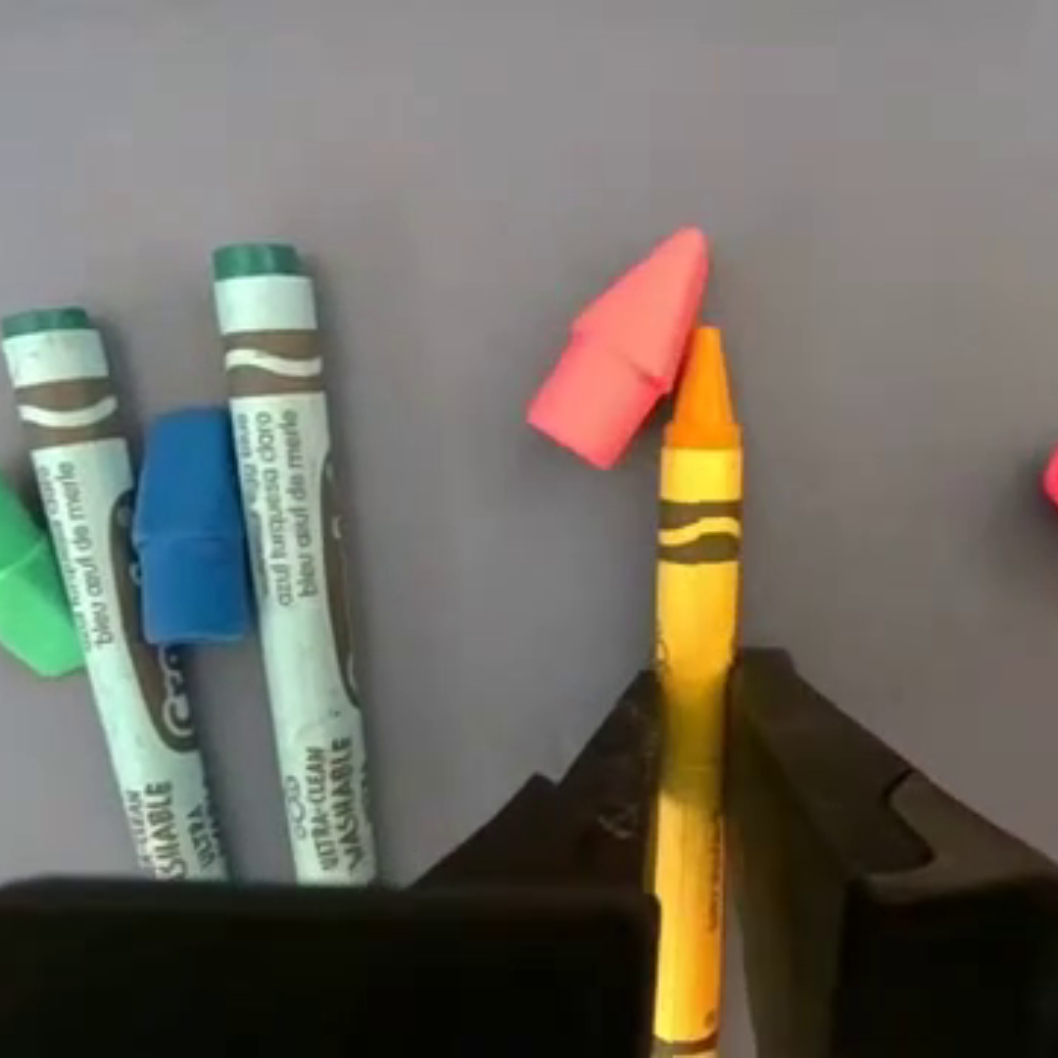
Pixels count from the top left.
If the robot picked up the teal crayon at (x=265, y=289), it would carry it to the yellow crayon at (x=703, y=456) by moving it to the right in the frame.
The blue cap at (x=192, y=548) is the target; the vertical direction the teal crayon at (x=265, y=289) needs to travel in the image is down.
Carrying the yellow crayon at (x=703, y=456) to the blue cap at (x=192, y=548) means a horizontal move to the left in the frame.
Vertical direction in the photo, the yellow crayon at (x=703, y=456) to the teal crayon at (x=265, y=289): up.
